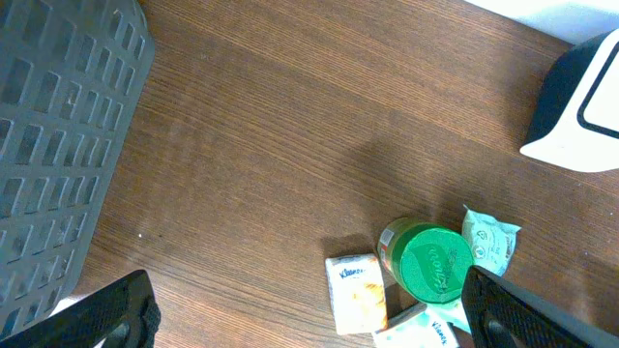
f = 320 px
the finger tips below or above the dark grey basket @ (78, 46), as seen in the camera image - below
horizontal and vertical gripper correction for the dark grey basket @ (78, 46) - 168mm to the left, then 56mm up
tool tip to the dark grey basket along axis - 173mm
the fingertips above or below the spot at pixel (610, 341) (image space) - above
